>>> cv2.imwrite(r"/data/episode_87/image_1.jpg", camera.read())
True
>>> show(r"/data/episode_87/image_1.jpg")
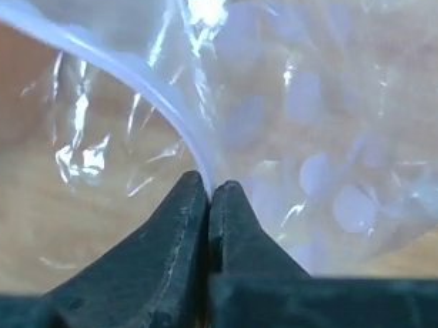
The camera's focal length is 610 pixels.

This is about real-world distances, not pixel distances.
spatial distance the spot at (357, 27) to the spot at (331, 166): 106 mm
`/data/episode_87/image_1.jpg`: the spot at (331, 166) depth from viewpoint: 394 mm
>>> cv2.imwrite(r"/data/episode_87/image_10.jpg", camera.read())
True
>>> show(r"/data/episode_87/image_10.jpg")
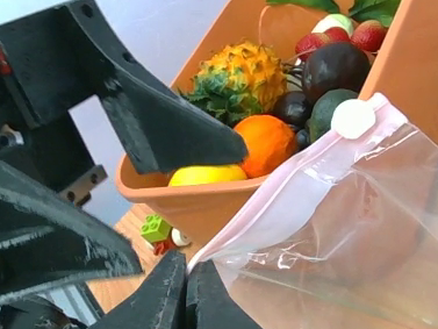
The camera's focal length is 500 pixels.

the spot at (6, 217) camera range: 191 mm
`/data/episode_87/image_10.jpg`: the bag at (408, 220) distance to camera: 194 mm
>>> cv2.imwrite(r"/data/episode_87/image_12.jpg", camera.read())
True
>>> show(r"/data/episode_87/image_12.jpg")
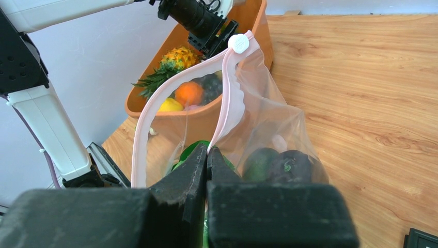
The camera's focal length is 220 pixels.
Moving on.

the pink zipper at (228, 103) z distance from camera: 150 mm
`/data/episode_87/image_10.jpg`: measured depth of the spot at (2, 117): 241 mm
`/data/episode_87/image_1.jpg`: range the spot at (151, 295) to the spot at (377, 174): 329 mm
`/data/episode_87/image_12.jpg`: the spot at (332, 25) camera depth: 601 mm
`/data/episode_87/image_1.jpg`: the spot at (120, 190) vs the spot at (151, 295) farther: the spot at (120, 190)
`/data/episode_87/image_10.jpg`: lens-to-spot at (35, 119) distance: 245 mm
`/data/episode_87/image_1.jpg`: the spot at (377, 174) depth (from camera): 390 mm
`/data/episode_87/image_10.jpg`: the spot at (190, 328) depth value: 94 mm
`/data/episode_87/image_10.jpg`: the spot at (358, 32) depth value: 572 mm
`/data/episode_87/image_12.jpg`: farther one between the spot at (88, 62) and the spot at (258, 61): the spot at (88, 62)
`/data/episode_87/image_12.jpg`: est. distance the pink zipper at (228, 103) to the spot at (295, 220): 123 mm
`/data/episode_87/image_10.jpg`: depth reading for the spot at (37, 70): 247 mm
